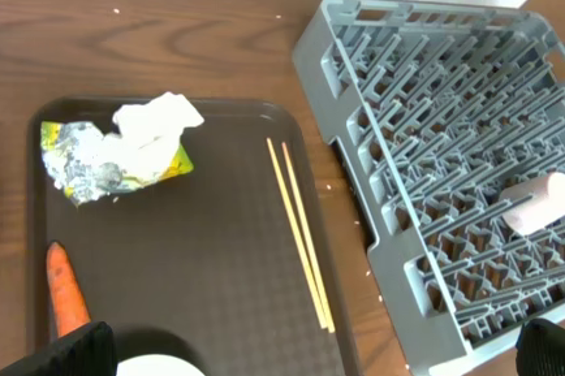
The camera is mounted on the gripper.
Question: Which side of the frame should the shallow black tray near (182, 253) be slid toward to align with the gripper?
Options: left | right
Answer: right

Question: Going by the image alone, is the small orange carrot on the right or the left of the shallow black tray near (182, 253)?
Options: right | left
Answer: left

